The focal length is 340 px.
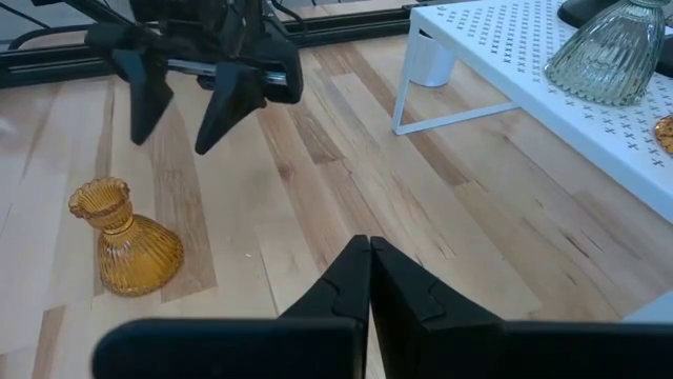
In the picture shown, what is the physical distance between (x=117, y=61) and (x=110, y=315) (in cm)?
21.2

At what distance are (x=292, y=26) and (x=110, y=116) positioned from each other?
1.084 ft

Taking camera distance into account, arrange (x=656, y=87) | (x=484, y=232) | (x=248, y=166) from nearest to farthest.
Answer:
(x=656, y=87)
(x=484, y=232)
(x=248, y=166)

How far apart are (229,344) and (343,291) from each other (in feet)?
0.116

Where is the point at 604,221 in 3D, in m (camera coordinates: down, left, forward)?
(0.031, -0.285, 0.363)

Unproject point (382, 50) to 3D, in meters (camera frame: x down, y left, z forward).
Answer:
(-0.252, -0.079, 0.604)

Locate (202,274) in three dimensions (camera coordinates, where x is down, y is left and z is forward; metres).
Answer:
(0.072, 0.119, 0.300)

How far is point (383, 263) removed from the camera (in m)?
0.084

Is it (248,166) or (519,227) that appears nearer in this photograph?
(519,227)

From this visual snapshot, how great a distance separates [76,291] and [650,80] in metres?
0.489

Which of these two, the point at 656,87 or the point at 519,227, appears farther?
the point at 519,227

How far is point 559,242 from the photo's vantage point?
34.1cm

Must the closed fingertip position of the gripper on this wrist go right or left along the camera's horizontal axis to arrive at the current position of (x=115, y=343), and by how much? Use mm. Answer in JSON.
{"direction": "left", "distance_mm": 34}

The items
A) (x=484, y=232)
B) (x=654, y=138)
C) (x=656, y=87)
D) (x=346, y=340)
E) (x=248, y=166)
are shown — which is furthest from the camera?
(x=248, y=166)

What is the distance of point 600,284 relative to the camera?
31.1cm

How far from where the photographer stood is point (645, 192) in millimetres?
188

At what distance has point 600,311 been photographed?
29.4 cm

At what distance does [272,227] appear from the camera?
1.107 ft

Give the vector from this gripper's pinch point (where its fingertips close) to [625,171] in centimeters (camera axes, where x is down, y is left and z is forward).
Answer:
(-3.1, -15.4, 8.5)

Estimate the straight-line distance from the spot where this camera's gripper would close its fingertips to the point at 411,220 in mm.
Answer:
251

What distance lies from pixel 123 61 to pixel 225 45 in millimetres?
90

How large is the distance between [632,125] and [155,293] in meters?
0.373

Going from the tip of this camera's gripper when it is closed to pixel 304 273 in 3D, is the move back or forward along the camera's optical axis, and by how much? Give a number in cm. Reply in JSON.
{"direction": "forward", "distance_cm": 19.7}

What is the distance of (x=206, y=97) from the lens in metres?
0.483

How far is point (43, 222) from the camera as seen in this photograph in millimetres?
328

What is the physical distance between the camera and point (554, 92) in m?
0.242

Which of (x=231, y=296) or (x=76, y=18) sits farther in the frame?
(x=76, y=18)
